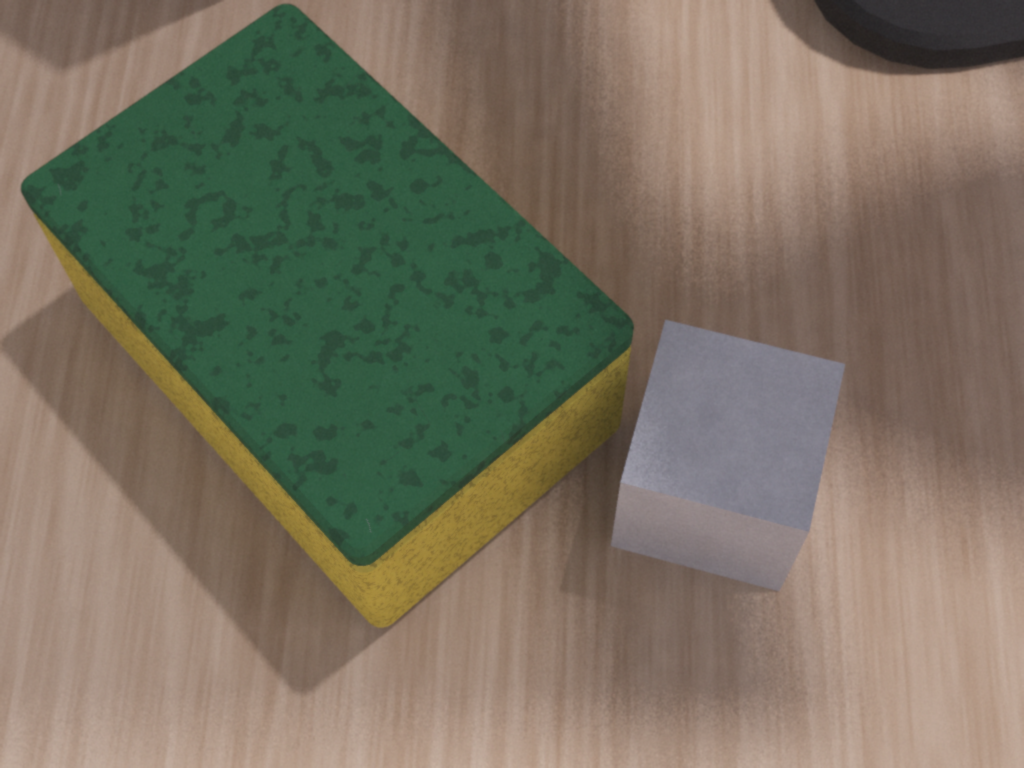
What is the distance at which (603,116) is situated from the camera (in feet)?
0.96

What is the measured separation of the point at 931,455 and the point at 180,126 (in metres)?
0.14

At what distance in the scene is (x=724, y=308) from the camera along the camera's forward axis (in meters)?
0.28

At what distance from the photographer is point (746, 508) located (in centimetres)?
22.7

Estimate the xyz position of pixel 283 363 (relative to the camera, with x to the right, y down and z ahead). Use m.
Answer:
(-0.035, -0.003, 0.228)

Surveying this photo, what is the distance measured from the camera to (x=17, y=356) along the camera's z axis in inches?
10.72

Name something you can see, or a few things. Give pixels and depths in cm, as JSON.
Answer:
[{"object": "sponge", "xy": [337, 306], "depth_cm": 23.2}]

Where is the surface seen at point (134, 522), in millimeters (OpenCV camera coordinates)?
(-66, 24, 258)

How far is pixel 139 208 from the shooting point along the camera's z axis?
240 mm

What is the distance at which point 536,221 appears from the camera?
0.931 feet

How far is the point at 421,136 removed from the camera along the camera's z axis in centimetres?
24.6

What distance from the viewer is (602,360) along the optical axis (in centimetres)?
22.9

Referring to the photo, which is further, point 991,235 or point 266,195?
point 991,235

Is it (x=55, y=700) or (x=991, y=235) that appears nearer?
(x=55, y=700)

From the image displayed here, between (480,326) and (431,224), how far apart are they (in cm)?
2.0

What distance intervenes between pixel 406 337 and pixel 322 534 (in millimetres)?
33

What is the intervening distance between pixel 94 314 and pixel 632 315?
0.10 m
